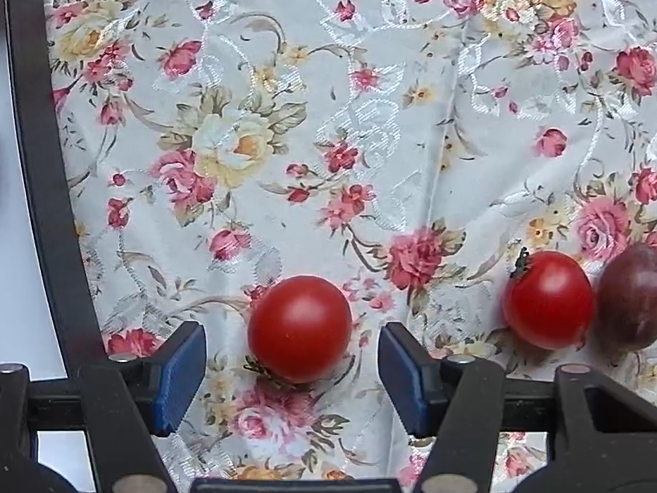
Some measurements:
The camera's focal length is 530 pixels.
<question>Before I do anything, I need to know how wide the round red tomato at column 301, row 328 is.</question>
<answer>0.033 metres</answer>
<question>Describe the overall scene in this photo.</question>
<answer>Shiny red tomatoes and a dark, purplish-brown item rest on a pale cloth printed with pink, red and yellow flowers. The black gripper with blue pads reaches in from the bottom of the view. A dark strip runs along the left side of the cloth.</answer>
<question>Find the distance between the round red tomato at column 301, row 328 and the camera.</question>
<answer>0.161 metres</answer>
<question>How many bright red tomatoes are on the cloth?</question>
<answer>Two</answer>
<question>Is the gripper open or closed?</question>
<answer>Open</answer>
